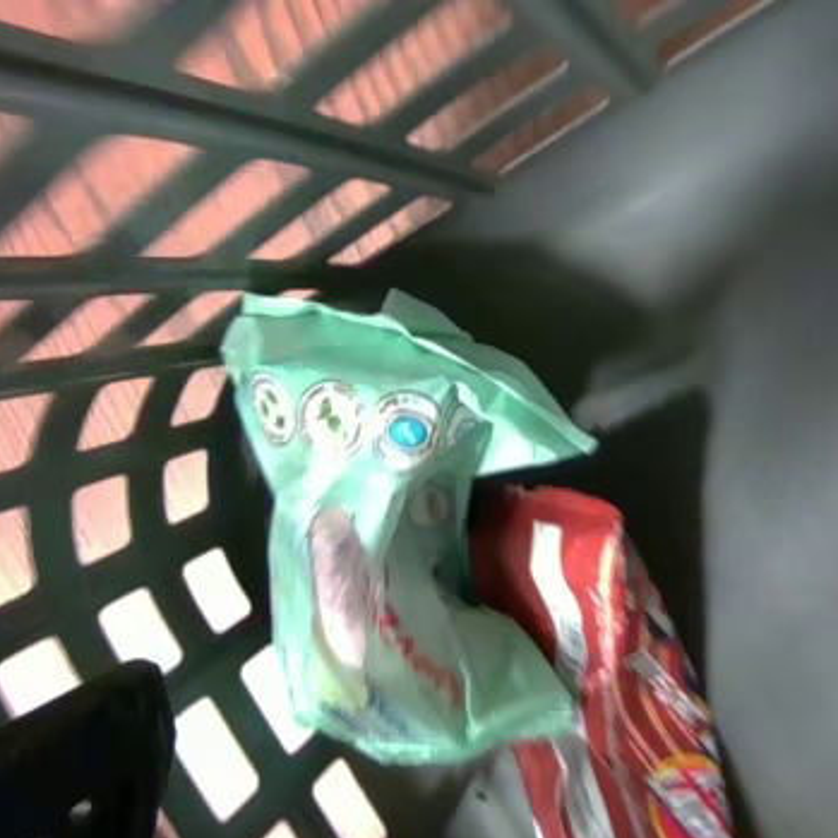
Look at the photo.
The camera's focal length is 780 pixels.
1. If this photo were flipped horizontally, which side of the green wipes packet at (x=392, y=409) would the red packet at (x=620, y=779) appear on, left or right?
Left.
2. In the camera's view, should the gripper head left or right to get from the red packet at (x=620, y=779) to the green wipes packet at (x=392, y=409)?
Left.
